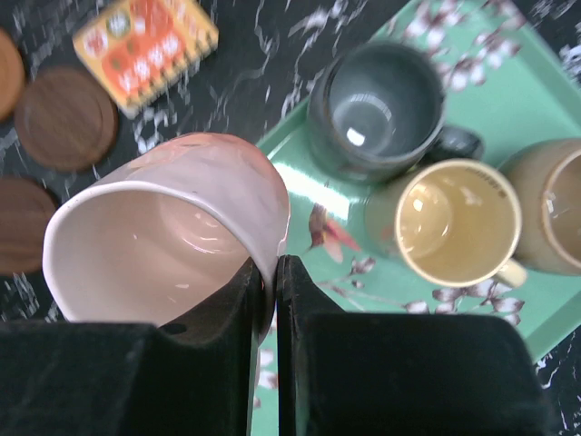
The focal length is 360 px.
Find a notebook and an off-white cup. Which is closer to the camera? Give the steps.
Notebook: at (138, 47), depth ~ 30.2 cm
Off-white cup: at (142, 245), depth ~ 17.7 cm
Compare the depths: 17.7 < 30.2
Answer: off-white cup
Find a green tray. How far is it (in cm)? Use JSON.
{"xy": [525, 104], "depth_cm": 31.4}
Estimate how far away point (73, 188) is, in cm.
32.2
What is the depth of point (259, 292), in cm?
11.5
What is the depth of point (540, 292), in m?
0.324
